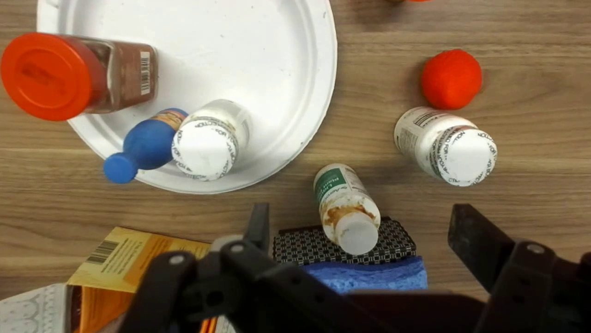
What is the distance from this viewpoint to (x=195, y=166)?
0.693 feet

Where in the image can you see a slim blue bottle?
[150,140]

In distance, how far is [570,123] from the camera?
30.3cm

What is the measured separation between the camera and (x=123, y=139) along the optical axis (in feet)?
0.906

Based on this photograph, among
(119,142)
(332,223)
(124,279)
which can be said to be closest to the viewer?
(332,223)

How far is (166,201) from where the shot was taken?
0.308 metres

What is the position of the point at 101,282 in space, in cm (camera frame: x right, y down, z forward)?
(-14.1, 8.2, 24.5)

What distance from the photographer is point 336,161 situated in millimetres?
304

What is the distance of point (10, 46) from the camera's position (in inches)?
6.48

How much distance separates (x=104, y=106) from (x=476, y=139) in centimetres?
22.6

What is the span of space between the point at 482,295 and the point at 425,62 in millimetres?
253

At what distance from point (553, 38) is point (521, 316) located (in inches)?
11.56

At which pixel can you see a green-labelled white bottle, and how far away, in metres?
(341, 196), 0.236 metres

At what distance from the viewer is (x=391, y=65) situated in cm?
28.0

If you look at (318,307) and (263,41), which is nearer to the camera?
(318,307)

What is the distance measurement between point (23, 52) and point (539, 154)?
387 millimetres

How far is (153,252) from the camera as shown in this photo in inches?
11.34

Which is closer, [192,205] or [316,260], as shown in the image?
[316,260]

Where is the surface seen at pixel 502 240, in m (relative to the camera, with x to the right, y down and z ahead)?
(0.076, 0.026, 0.125)
